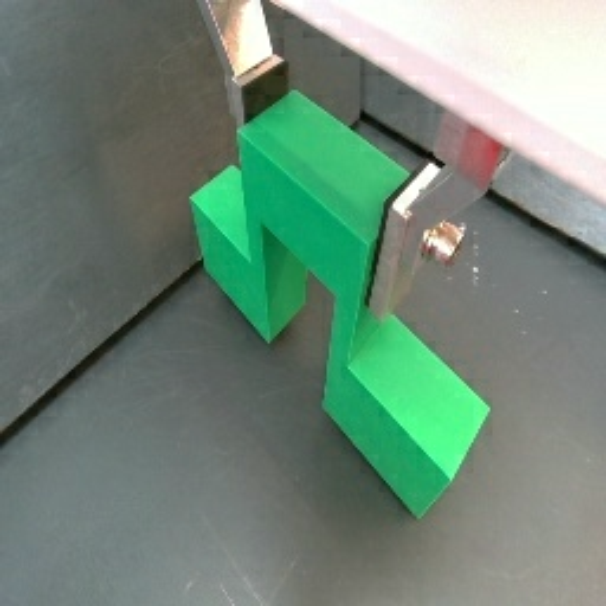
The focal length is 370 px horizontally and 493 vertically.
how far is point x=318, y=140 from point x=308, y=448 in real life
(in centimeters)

Roughly 11.6 cm in a straight line.

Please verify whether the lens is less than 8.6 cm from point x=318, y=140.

No.

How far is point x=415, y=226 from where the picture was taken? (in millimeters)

It's 113 mm away.

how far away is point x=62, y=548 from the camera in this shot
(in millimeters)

Roughly 173 mm.

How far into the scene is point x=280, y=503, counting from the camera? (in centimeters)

About 18.2 cm from the camera.

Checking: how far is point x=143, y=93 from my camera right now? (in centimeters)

Approximately 22.8 cm.

